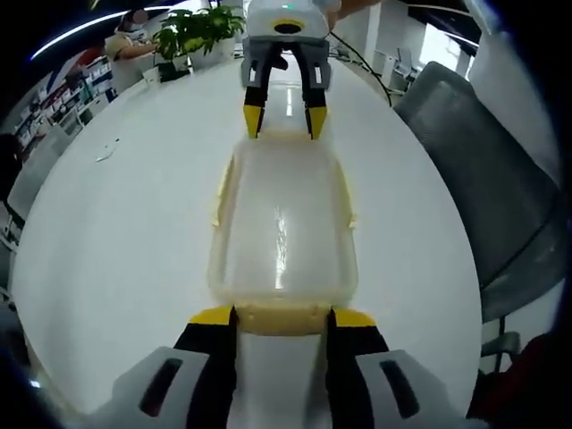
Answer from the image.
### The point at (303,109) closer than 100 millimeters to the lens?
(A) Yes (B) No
B

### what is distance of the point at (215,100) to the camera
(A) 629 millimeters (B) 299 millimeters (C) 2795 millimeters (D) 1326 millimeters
B

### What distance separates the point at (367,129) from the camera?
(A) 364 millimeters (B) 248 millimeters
B

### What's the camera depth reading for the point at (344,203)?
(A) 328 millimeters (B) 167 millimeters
B

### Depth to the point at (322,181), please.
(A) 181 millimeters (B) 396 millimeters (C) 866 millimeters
A

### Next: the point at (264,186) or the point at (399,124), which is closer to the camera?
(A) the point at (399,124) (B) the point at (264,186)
B

